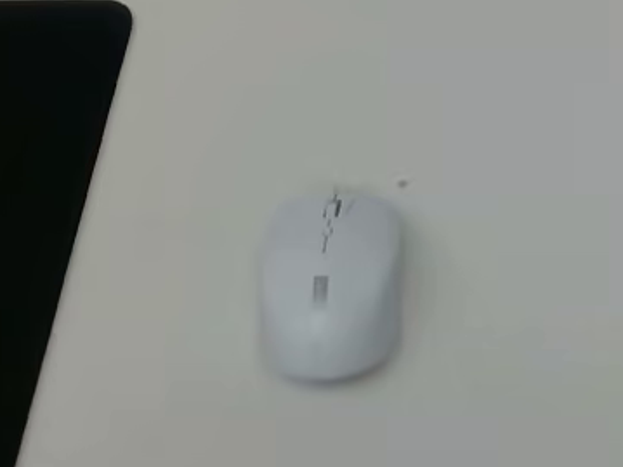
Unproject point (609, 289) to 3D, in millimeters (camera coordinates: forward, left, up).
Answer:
(442, -127, -24)

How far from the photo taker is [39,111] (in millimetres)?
536

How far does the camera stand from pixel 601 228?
0.46 m

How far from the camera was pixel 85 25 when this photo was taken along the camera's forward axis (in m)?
0.57

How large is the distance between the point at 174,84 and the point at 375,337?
0.616 feet

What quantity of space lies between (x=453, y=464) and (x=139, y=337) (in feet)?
0.47

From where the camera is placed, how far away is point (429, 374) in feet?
1.40

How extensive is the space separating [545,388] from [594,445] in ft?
0.10

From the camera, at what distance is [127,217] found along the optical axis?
1.618ft

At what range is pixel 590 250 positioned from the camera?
45.4 centimetres

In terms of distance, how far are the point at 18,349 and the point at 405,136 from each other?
0.652ft

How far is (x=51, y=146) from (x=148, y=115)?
4.8 cm

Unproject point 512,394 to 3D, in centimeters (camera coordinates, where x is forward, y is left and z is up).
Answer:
(41.8, -8.1, -6.5)

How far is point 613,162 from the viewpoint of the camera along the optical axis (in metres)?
0.48

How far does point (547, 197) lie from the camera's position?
47.4cm

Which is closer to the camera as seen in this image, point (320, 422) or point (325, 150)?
point (320, 422)

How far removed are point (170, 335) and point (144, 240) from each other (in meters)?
0.05

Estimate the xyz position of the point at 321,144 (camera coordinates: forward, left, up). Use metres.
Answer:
(0.507, -0.005, 0.042)

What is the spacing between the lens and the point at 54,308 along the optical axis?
0.47 meters

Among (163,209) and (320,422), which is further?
(163,209)

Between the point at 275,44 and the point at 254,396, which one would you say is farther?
the point at 275,44
